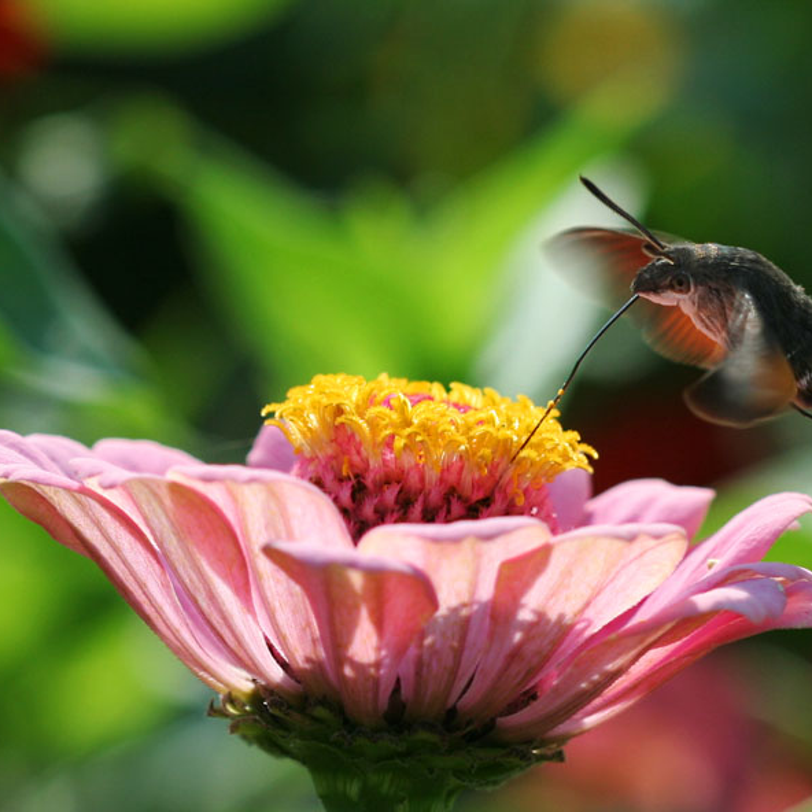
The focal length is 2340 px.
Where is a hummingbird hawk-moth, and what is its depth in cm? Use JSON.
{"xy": [741, 333], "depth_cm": 18.4}
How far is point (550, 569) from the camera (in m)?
0.162
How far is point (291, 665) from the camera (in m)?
0.169
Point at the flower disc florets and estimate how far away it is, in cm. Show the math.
Location: (423, 449)
Opposite edges: (269, 421), (590, 471)
Span in pixels = √((590 − 269)² + (471 − 421)²) = 325 px
True span ≈ 2.6 cm
Distance from the camera = focal length × true span ÷ span in pixels = 2340 × 2.6 ÷ 325 = 18.7 cm
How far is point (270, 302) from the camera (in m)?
0.273
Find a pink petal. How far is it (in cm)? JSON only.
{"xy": [711, 635], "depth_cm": 16.9}
